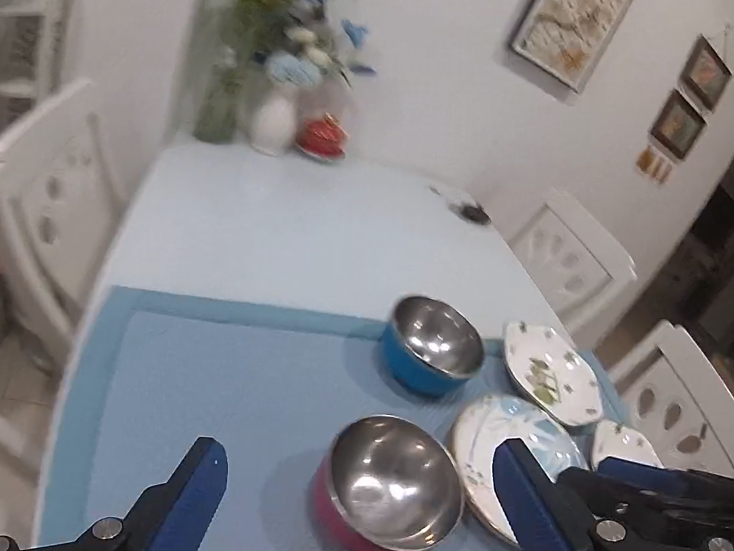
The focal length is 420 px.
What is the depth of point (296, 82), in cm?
67.4
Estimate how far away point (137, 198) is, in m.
0.529
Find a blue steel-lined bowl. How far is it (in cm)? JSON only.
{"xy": [438, 333], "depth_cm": 46.6}
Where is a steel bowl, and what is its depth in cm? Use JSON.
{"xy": [393, 488], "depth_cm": 33.6}
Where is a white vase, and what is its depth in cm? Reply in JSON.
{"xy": [274, 125], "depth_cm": 73.7}
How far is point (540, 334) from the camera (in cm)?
58.2
